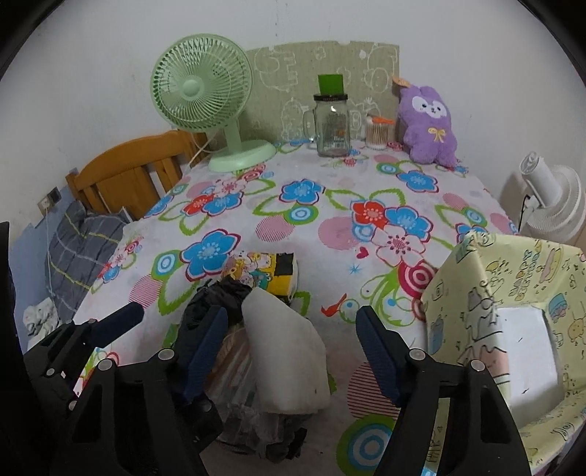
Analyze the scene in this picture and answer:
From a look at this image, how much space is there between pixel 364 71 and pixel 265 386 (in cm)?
63.2

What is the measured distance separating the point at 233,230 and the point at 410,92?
19.96 inches

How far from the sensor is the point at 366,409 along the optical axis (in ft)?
0.45

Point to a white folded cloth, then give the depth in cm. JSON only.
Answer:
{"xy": [289, 348], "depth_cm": 10.9}

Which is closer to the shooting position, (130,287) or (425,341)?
(425,341)

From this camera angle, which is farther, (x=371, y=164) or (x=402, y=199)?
(x=371, y=164)

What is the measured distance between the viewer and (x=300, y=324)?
0.14 m

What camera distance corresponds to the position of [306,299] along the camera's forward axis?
21.8 centimetres

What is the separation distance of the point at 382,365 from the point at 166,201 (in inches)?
19.10

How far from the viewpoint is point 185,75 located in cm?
28.1

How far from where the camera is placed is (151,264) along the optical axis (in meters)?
0.29

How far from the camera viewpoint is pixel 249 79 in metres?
0.32

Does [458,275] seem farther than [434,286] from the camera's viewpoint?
No

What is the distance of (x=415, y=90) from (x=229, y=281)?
0.58 meters

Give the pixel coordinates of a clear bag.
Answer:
[238, 403]

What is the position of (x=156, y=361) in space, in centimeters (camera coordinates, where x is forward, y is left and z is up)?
(6.8, 5.2, -4.3)

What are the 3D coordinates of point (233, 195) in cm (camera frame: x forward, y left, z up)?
(39.0, 10.4, 10.0)

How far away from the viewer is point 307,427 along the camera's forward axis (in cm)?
13.2

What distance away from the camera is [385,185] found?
0.35 m

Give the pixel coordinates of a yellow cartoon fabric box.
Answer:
(513, 330)
